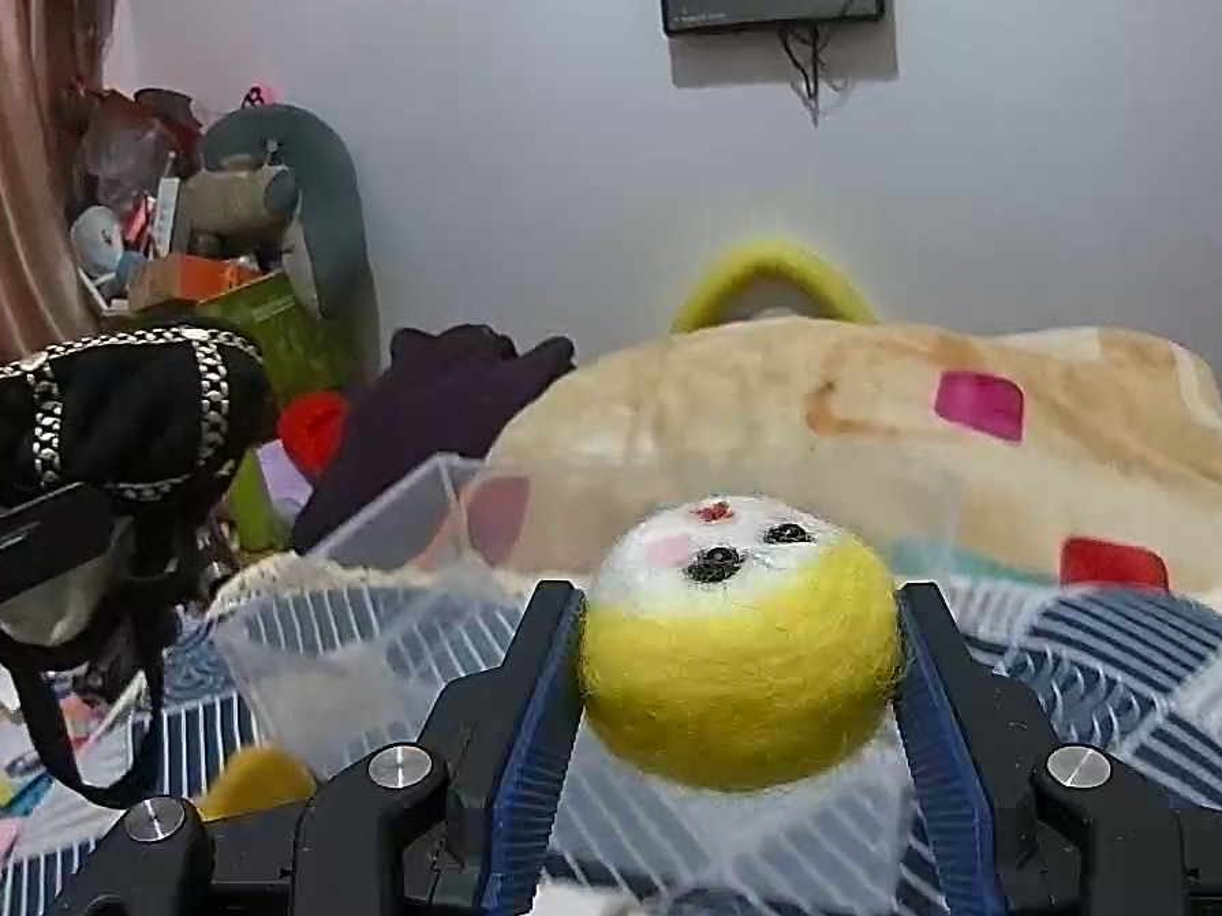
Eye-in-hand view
[INFO] object width the small yellow plush toy: 1.7 inches.
[INFO] farther item, the blue patterned cloth vs the small yellow plush toy: The blue patterned cloth.
